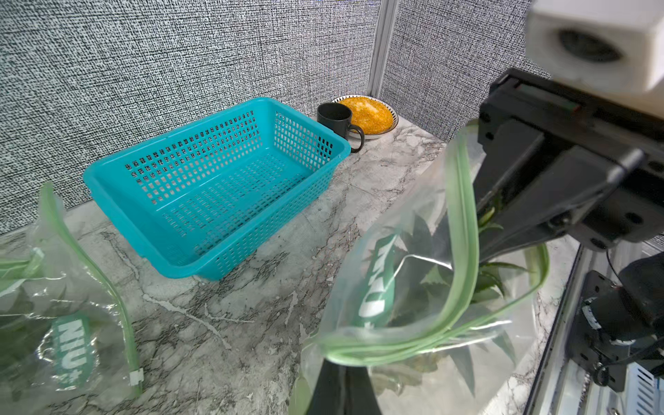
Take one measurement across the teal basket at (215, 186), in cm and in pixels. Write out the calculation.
Real size ≈ 36.2 cm
Opposite edges: (130, 244), (290, 108)
Size in the image = √((290 - 130)² + (244 - 108)²) = 210 px
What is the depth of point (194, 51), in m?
0.467
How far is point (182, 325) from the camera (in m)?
0.319
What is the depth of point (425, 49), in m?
0.675
